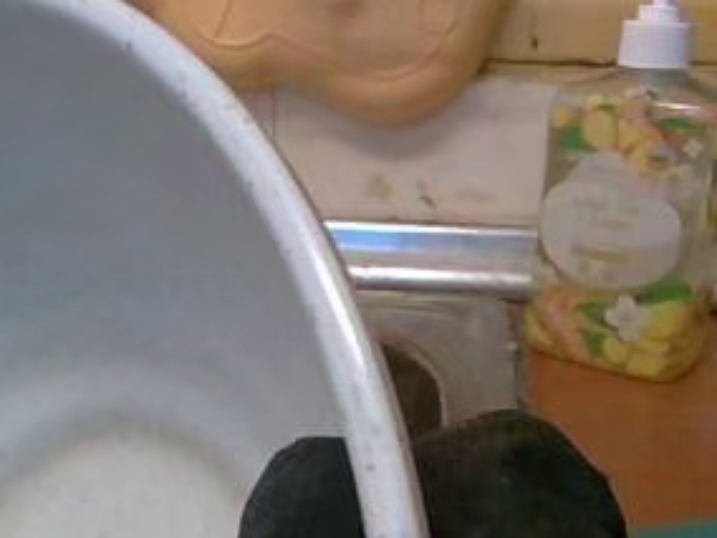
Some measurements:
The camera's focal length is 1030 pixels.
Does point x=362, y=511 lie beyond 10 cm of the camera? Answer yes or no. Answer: no
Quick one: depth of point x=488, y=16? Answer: 54.2 cm
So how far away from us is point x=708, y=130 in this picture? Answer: 42.4 cm
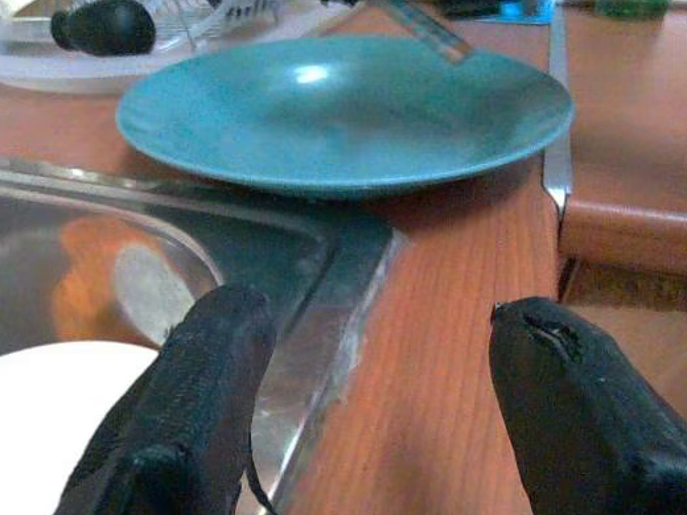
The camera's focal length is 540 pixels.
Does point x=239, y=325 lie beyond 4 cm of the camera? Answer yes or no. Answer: yes
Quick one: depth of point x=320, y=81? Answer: 36.5 cm
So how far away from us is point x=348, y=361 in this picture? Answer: 17.2 cm
